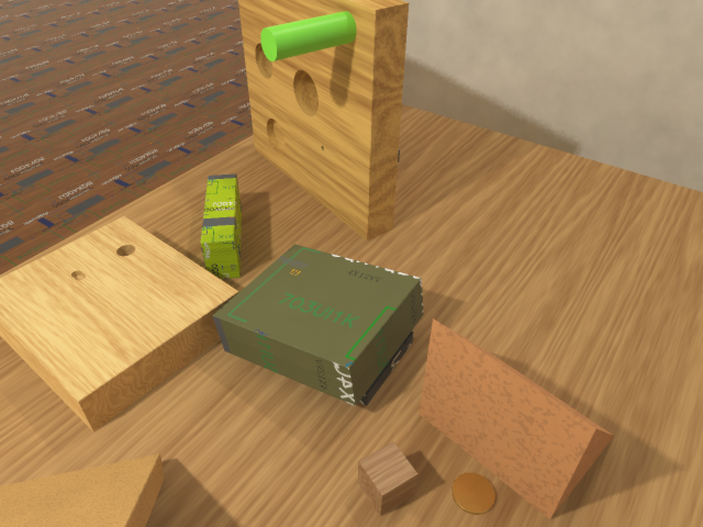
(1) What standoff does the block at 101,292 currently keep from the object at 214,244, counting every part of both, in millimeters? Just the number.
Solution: 13
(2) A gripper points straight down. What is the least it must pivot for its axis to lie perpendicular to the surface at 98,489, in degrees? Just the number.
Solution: 41
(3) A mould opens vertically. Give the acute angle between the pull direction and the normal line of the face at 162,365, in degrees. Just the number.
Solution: 90
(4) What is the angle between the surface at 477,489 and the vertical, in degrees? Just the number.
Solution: 90
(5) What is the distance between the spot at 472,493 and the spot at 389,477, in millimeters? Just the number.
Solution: 56
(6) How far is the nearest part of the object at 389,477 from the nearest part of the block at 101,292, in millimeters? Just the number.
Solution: 153
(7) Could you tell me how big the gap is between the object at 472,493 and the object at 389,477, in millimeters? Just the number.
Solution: 22
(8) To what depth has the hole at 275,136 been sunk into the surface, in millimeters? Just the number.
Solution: 9
